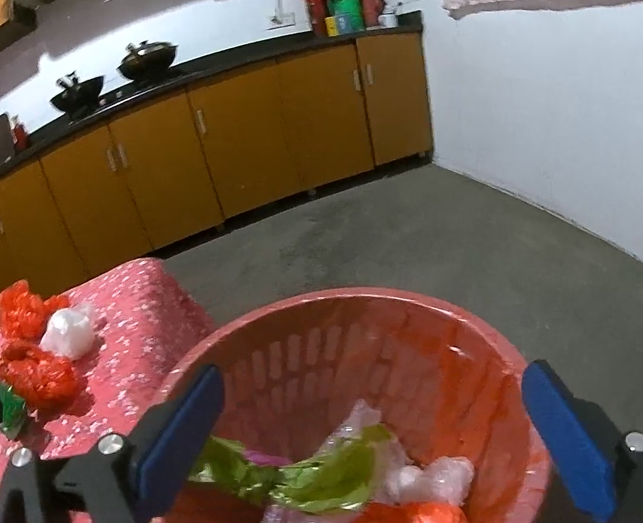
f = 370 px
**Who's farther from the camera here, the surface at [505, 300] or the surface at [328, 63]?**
The surface at [328, 63].

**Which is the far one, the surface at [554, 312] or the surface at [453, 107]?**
The surface at [453, 107].

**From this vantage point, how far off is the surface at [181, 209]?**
Approximately 1.61 metres.

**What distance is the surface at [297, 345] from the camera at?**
Approximately 0.34 metres.

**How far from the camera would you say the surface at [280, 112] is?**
Approximately 1.56 metres.

